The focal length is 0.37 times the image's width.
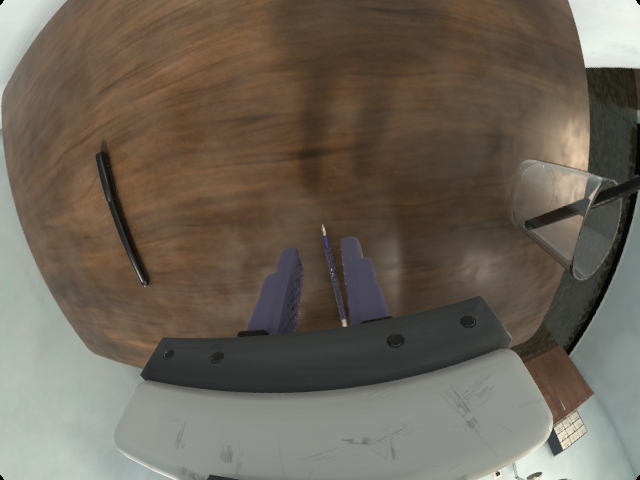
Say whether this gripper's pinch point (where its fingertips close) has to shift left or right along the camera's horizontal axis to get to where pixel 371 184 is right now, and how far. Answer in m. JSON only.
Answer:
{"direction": "right", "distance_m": 0.037}

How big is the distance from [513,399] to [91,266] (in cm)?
39.3

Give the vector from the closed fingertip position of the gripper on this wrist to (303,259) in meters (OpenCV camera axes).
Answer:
(-0.015, 0.006, 0.048)

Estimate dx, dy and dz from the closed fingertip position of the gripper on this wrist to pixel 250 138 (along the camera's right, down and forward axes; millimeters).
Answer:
(-51, -84, 6)

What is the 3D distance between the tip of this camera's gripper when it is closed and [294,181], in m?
0.06

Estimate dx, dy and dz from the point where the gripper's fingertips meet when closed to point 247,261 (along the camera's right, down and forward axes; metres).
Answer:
(-0.065, 0.009, 0.050)

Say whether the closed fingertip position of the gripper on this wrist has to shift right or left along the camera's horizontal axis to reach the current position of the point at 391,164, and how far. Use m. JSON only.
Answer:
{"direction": "right", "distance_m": 0.052}

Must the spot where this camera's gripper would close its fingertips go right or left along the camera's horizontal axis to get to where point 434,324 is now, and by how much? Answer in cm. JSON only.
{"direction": "right", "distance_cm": 2.9}

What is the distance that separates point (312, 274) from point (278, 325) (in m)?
0.12

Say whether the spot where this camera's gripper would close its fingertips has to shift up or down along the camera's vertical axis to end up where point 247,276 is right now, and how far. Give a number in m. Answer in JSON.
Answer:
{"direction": "down", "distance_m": 0.023}

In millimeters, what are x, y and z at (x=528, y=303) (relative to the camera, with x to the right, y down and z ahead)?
(280, 85, 227)

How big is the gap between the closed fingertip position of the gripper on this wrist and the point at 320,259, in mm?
48

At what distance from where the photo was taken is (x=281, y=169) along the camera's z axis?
6.62 inches

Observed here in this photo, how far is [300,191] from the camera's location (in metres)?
0.17

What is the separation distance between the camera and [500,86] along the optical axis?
128 mm

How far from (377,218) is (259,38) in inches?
6.52

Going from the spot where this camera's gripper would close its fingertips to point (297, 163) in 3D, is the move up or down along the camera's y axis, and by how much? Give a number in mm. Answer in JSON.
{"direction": "up", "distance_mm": 65}

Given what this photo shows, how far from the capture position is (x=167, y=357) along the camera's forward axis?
0.199 ft

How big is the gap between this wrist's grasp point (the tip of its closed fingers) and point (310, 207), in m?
0.04

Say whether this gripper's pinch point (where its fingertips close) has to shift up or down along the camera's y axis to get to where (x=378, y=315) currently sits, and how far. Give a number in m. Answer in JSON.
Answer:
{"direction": "down", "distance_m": 0.017}
